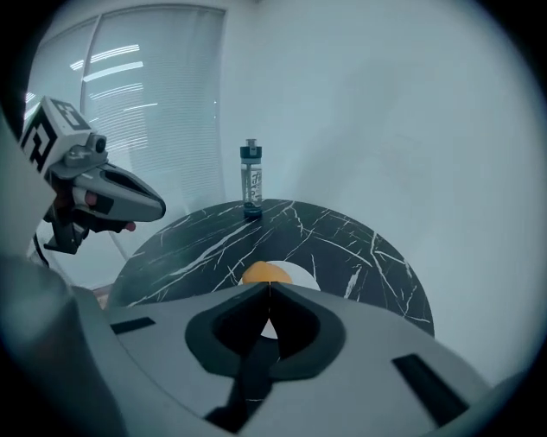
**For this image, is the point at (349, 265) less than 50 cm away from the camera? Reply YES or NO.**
YES

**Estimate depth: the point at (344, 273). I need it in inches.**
It's 10.4 in away.

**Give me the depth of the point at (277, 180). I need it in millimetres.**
781 mm, roughly.

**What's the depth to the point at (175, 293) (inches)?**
Its depth is about 8.0 in.

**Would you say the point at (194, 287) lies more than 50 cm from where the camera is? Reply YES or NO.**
NO

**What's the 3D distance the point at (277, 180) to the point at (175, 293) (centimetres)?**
It comes to 72.9 cm.

